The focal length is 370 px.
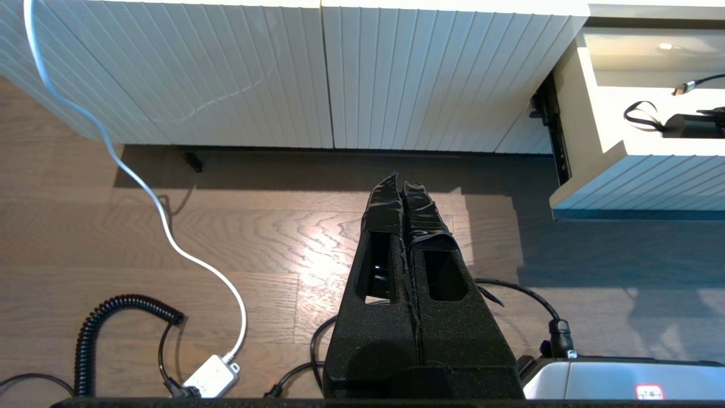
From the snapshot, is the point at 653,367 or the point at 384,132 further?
the point at 384,132

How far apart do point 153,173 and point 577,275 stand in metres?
0.942

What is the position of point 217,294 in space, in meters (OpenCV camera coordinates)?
(-0.294, 0.169, 0.724)

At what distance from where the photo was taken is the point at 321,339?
704 millimetres

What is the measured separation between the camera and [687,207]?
0.499 m

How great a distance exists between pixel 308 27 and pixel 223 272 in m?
0.509

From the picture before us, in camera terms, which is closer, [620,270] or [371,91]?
[371,91]

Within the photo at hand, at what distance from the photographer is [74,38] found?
0.446m

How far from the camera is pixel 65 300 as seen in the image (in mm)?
723

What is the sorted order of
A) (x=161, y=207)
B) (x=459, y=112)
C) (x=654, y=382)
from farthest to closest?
(x=161, y=207) → (x=459, y=112) → (x=654, y=382)

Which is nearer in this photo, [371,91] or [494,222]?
[371,91]

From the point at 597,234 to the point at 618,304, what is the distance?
148mm

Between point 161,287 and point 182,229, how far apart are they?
0.122 meters

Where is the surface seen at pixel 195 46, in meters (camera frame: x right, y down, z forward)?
(-0.216, -0.207, 0.461)

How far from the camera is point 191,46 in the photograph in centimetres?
45.9

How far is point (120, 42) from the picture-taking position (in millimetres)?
453

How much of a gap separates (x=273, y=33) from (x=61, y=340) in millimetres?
714

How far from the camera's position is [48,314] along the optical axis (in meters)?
0.716

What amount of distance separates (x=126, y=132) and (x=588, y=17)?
0.739m

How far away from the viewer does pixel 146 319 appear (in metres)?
0.708

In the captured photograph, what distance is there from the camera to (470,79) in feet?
1.705

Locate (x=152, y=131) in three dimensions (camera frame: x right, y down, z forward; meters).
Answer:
(-0.377, -0.139, 0.642)

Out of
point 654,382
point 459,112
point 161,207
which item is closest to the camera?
point 654,382
